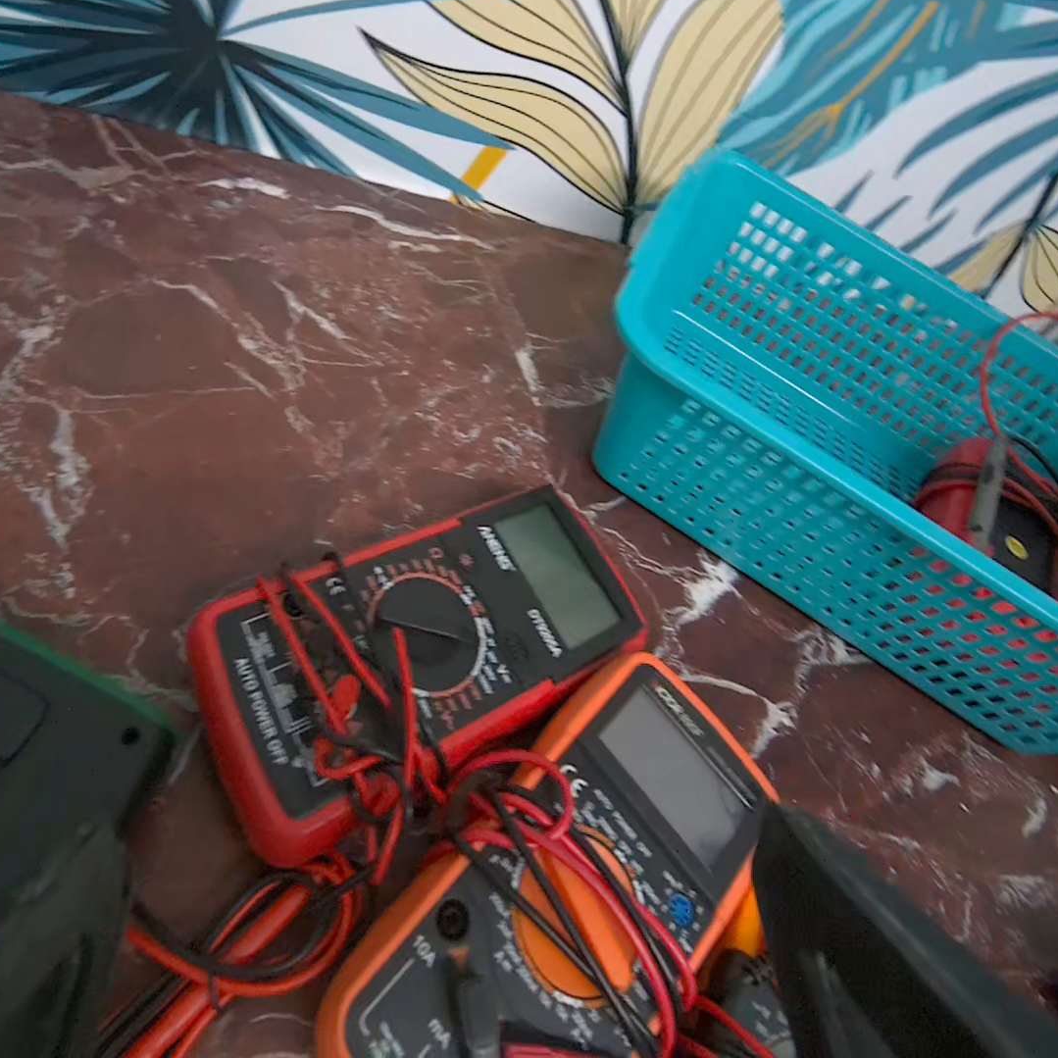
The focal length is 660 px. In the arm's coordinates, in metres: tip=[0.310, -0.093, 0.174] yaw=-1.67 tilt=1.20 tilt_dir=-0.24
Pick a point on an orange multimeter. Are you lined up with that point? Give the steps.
Orange multimeter: at (675, 794)
Spot straight below the gripper: (277, 959)
Error right in the picture ~ 0.133 m
Error up in the picture ~ 0.048 m
Picture right, in the arm's axes = (cos(yaw), sin(yaw)) = (cos(-1.67), sin(-1.67)) = (-0.099, -0.995)
Picture up, in the arm's axes = (-sin(yaw), cos(yaw)) = (0.995, -0.099)
Move = error right * picture right + error up * picture up = 0.133 * (-0.099, -0.995) + 0.048 * (0.995, -0.099) = (0.035, -0.137) m
New position = tip + move = (0.310, -0.093) + (0.035, -0.137) = (0.345, -0.230) m
Distance to move = sqrt(0.035**2 + (-0.137)**2) = 0.141 m
Lined up (within 0.02 m)? 0.141 >= 0.02, so no
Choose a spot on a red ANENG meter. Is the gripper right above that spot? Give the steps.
Red ANENG meter: at (505, 598)
Spot straight below the gripper: (277, 959)
Error right in the picture ~ 0.074 m
Error up in the picture ~ 0.119 m
Picture right, in the arm's axes = (cos(yaw), sin(yaw)) = (cos(-1.67), sin(-1.67)) = (-0.099, -0.995)
Picture up, in the arm's axes = (-sin(yaw), cos(yaw)) = (0.995, -0.099)
Move = error right * picture right + error up * picture up = 0.074 * (-0.099, -0.995) + 0.119 * (0.995, -0.099) = (0.111, -0.085) m
New position = tip + move = (0.310, -0.093) + (0.111, -0.085) = (0.421, -0.178) m
Distance to move = sqrt(0.111**2 + (-0.085)**2) = 0.140 m
Lined up (within 0.02 m)? 0.140 >= 0.02, so no
